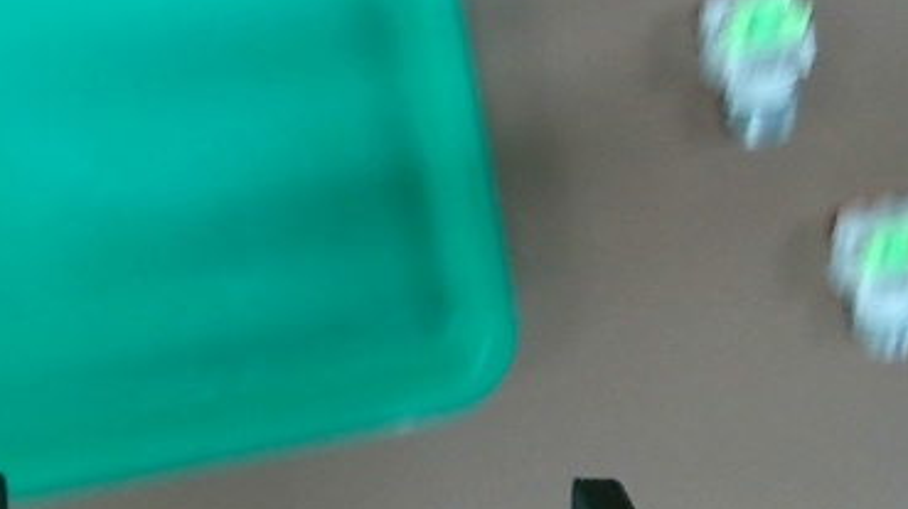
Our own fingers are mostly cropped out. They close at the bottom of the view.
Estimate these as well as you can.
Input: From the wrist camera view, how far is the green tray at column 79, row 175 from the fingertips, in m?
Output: Estimated at 0.294 m.
